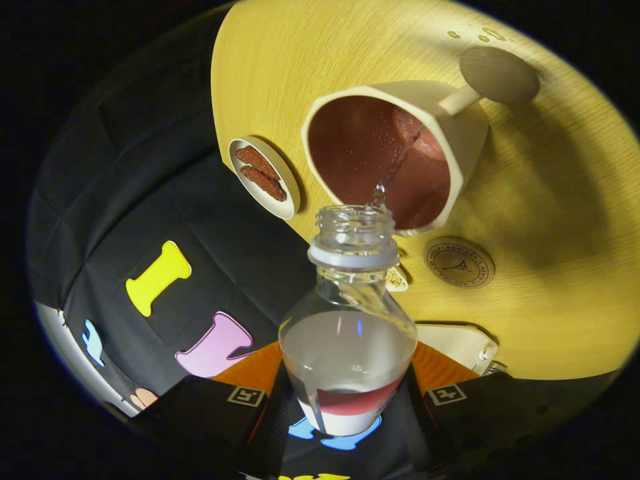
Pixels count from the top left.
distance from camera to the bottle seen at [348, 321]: 0.081 m
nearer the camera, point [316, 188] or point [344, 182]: point [344, 182]
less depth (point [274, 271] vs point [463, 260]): point [463, 260]
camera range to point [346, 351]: 0.076 m
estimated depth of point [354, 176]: 0.139 m
